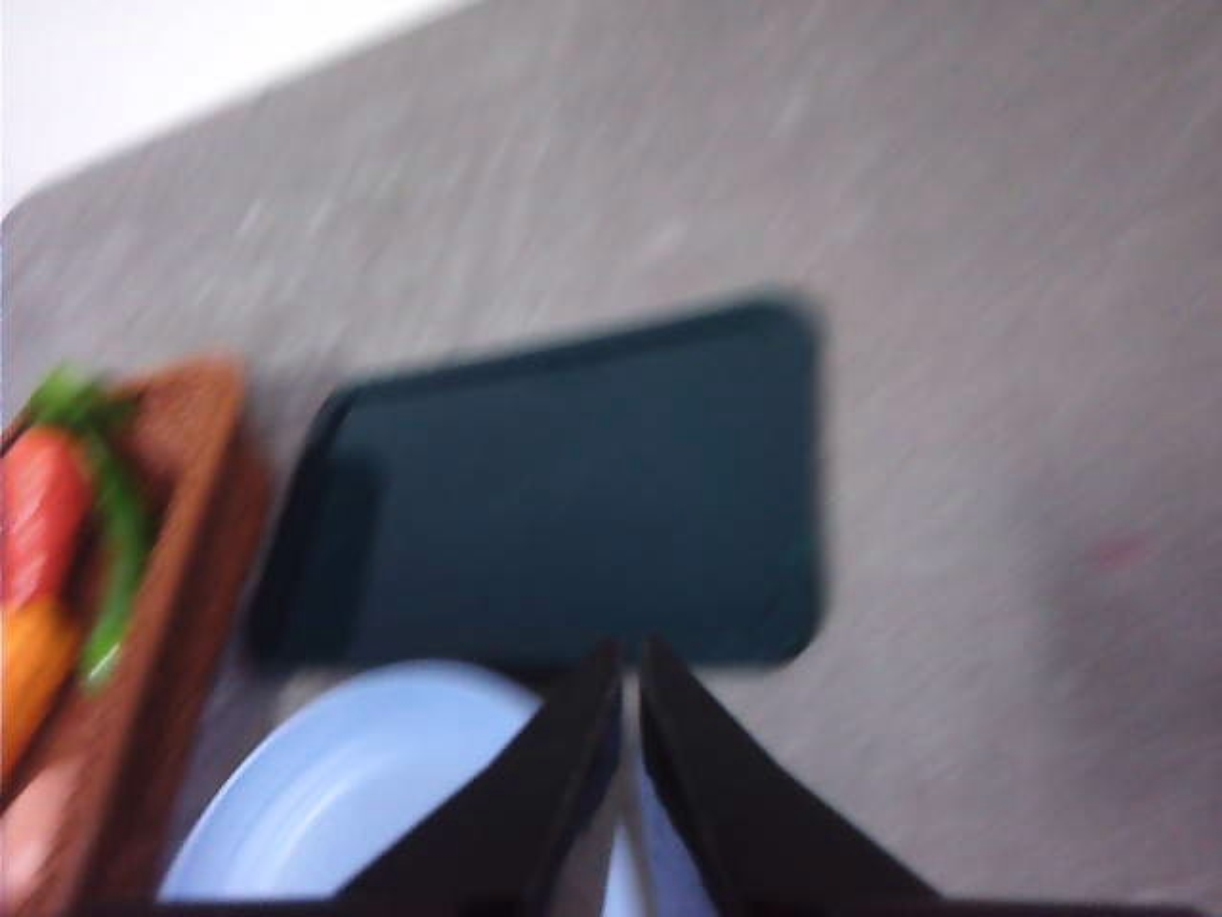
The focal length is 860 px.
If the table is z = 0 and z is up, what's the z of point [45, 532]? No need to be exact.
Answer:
approx. 5 cm
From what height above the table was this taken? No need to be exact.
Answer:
approx. 27 cm
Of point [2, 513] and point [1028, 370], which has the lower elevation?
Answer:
point [1028, 370]
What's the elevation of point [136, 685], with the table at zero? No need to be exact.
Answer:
approx. 6 cm
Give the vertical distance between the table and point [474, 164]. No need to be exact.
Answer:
approx. 0 cm
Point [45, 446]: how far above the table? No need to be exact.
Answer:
approx. 7 cm
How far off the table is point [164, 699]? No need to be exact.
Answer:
approx. 3 cm
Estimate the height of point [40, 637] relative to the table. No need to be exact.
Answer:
approx. 3 cm
